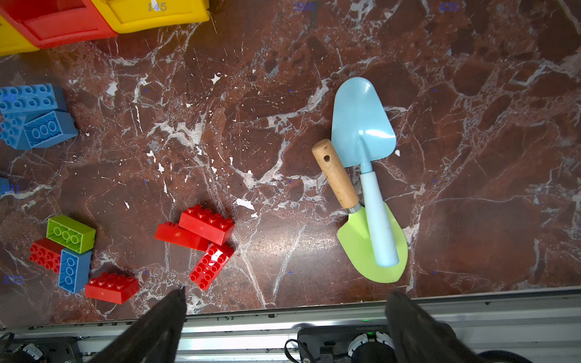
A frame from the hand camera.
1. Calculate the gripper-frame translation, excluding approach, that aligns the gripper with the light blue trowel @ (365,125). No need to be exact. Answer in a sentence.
Move 10 cm to the right and 4 cm up to align with the light blue trowel @ (365,125).
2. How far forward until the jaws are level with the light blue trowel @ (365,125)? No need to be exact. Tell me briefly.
Roughly 18 cm.
